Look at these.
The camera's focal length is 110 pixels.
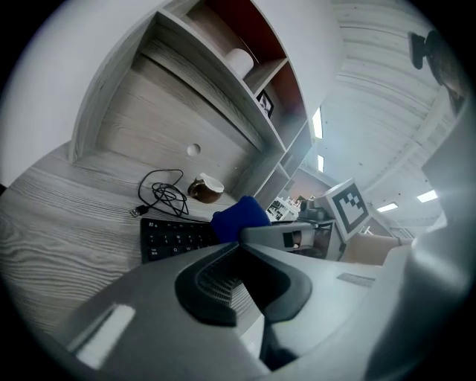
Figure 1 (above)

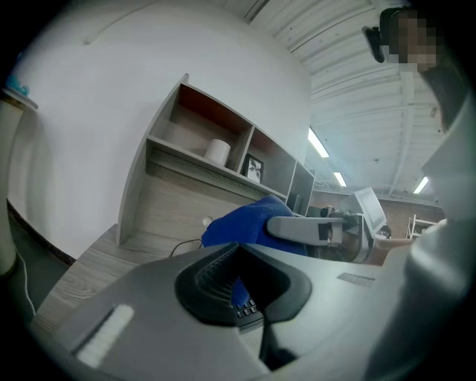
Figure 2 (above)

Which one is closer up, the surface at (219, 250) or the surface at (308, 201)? The surface at (219, 250)
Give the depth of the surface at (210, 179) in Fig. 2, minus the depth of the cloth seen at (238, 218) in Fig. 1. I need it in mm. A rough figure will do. 289 millimeters
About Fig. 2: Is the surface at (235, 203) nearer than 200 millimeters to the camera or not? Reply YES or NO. NO
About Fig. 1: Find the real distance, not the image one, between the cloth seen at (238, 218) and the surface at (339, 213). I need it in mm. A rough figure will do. ~145 millimeters
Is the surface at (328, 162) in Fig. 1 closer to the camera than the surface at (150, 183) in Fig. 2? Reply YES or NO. NO
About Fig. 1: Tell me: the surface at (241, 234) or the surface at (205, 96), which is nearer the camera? The surface at (241, 234)
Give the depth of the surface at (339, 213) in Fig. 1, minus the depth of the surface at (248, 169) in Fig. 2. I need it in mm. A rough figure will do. -431 millimeters
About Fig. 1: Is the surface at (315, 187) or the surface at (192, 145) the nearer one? The surface at (192, 145)
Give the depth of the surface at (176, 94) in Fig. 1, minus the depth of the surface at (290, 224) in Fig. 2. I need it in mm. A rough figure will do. 124 millimeters
